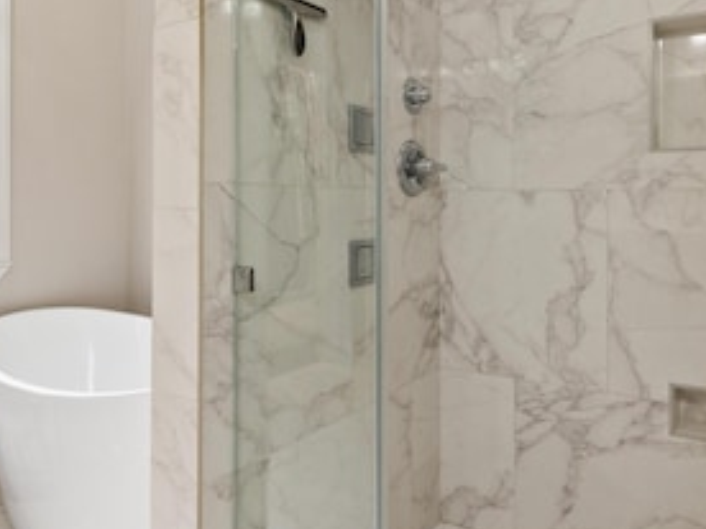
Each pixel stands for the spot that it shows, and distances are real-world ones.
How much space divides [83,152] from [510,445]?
2.31 metres

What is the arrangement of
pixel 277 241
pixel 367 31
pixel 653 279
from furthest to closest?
pixel 653 279, pixel 277 241, pixel 367 31

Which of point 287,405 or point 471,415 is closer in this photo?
point 287,405

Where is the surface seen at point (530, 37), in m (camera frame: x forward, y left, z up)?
(1.77, -0.60, 0.76)

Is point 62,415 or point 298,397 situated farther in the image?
point 62,415

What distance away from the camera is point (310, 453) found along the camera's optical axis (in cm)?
115

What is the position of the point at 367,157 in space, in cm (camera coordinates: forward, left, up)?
(95, -3, 18)

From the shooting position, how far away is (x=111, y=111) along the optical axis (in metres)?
2.94

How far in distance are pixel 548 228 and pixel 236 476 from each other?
1.18 meters

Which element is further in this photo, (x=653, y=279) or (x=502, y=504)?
(x=502, y=504)

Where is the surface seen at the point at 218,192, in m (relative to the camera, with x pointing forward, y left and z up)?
(1.14, 0.24, 0.15)

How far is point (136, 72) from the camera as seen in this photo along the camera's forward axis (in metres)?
2.95

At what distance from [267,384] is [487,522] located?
4.04 feet

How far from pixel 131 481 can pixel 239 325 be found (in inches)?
33.7

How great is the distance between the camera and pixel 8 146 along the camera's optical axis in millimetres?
2594

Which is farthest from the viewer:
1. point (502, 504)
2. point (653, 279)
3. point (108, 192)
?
point (108, 192)

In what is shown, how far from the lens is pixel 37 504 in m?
1.96

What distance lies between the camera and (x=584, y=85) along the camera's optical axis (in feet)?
5.56

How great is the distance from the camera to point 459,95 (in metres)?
1.92

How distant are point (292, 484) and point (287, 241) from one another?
47 cm

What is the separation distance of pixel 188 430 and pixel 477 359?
111cm

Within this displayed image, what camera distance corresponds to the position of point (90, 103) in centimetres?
286

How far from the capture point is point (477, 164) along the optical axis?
1.92 meters
